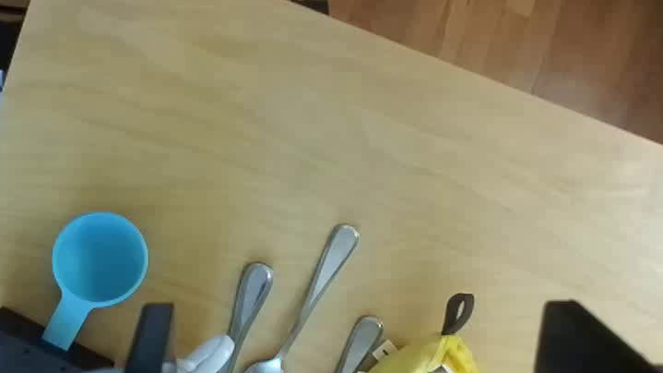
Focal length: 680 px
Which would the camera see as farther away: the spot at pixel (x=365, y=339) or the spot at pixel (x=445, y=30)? The spot at pixel (x=445, y=30).
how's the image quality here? It's a bit soft and low-res, but bright enough to make things out.
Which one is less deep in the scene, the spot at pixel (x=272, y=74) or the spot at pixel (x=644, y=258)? The spot at pixel (x=272, y=74).
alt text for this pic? Utensils and blue scoop on wooden table
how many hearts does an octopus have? An octopus has three hearts.
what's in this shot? A pale wooden tabletop seen from above, with a blue scoop-like cup, several metal utensil handles and a yellow item with a dark loop along the lower part of the frame.
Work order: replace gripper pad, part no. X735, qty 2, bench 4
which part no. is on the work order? The part number is X735.
